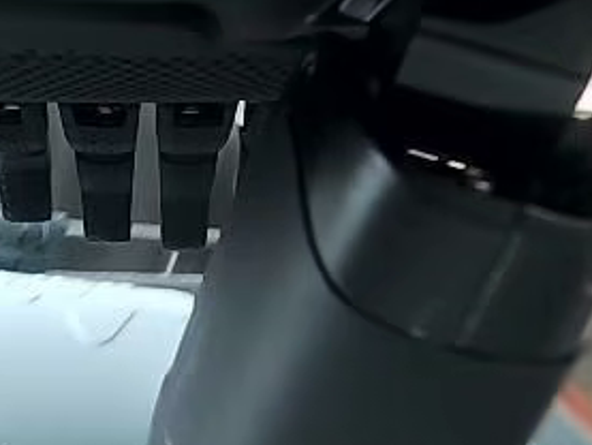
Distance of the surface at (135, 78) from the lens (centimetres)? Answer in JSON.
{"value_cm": 9}
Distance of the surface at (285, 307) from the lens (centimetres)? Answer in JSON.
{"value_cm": 8}
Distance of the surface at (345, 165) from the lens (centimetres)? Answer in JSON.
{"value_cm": 8}
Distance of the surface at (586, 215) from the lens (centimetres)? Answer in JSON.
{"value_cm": 8}
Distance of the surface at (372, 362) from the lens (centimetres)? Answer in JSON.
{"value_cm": 8}
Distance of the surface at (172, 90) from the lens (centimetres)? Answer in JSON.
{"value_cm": 9}
